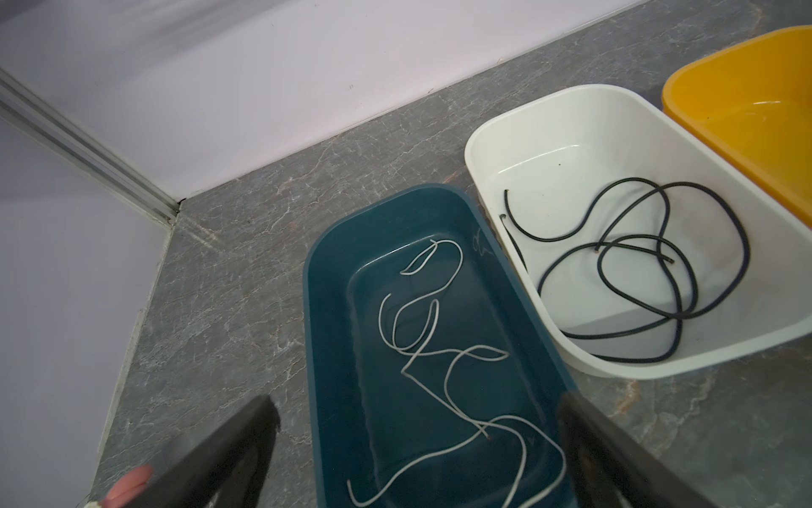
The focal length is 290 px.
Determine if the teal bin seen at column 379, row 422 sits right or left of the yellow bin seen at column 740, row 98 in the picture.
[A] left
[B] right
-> A
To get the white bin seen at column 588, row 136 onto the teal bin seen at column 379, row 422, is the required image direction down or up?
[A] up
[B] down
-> B
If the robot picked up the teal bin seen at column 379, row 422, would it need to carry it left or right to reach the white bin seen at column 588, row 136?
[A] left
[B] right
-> B
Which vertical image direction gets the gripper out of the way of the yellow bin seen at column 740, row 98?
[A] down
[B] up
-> A
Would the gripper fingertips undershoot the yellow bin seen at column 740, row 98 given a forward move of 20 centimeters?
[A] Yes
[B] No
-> A
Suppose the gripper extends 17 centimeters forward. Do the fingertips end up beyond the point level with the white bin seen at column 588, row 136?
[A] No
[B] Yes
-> A
